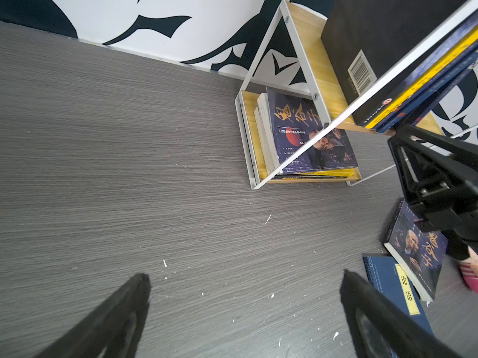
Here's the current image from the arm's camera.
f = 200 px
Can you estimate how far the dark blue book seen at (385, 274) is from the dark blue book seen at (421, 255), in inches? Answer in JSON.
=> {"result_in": 5.9}
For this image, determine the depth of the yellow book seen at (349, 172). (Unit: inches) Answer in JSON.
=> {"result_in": 16.9}
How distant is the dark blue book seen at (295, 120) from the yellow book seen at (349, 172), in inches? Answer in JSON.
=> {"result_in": 6.5}
